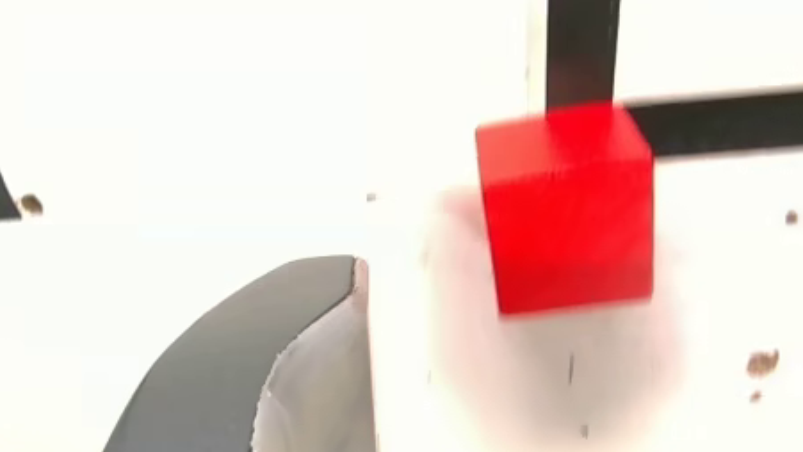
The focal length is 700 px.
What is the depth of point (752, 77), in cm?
18.4
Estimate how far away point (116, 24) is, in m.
0.191
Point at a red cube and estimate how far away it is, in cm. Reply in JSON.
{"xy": [567, 175], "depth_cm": 16.2}
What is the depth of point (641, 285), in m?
0.177
